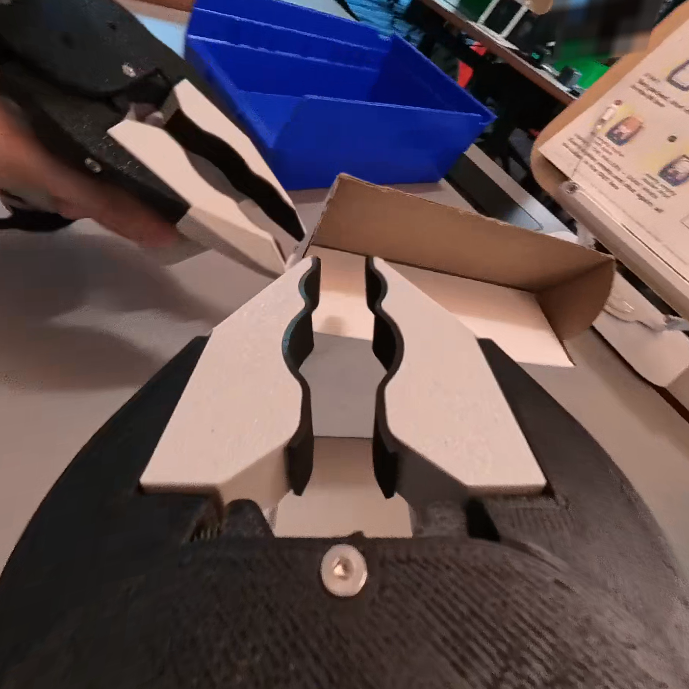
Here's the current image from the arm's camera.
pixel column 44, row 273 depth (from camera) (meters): 0.238
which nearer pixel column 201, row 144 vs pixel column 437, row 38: pixel column 201, row 144
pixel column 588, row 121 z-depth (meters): 0.383
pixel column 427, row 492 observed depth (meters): 0.073
